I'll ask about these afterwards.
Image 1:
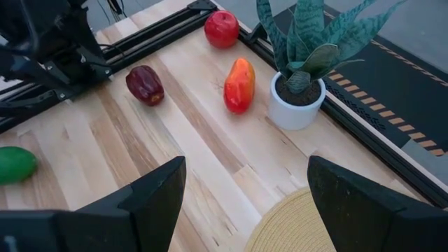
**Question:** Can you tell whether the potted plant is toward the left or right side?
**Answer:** Right

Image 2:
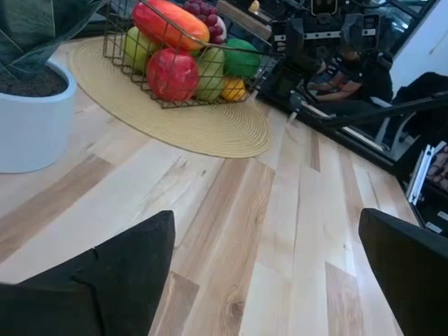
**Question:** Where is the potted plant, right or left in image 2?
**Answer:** Left

